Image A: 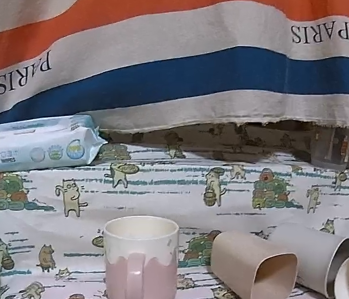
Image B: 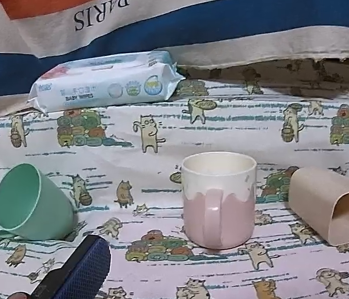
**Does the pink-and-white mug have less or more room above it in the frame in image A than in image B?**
more

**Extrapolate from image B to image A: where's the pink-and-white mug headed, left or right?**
left

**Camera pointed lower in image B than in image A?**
yes

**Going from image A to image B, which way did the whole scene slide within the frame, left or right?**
right

